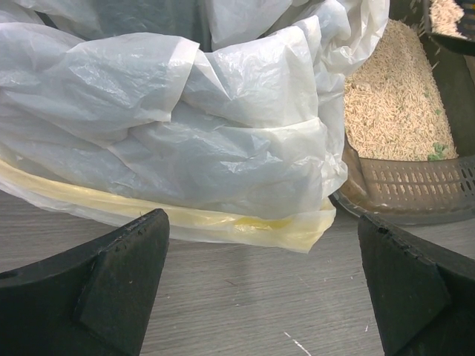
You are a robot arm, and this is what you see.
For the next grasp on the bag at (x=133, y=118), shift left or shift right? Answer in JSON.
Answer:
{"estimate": "left"}
